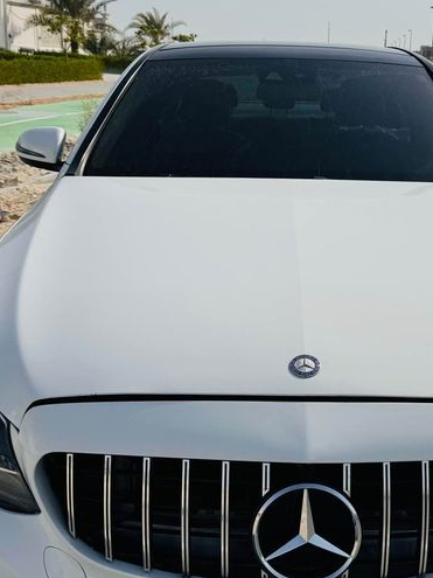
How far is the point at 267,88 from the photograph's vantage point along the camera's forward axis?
3574 millimetres

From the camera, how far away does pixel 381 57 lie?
391 centimetres

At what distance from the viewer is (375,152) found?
10.7ft

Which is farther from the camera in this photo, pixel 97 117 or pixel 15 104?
pixel 15 104

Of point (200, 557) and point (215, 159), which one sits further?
point (215, 159)

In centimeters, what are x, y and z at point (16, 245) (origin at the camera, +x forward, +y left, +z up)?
(260, 55, 12)

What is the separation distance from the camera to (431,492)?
5.74 feet

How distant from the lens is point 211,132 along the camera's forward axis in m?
3.35

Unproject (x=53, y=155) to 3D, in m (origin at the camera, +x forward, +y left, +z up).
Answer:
(3.62, 0.63, 0.52)

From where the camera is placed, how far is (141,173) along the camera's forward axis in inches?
123

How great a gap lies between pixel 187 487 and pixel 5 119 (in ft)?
60.2

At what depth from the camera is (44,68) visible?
3280 cm

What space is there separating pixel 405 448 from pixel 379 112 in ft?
6.57

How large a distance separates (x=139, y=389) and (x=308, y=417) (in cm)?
34

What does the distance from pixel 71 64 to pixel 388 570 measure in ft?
117

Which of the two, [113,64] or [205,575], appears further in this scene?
[113,64]

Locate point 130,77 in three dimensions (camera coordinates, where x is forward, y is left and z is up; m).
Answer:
(3.69, 0.34, 0.84)

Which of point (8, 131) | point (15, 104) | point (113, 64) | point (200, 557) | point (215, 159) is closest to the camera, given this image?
point (200, 557)

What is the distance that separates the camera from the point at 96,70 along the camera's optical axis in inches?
1555

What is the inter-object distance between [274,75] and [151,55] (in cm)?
62

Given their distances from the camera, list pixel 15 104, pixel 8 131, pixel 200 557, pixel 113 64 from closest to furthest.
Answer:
pixel 200 557 → pixel 8 131 → pixel 15 104 → pixel 113 64

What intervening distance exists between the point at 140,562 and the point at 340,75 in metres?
2.40

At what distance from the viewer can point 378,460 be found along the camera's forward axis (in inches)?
67.1
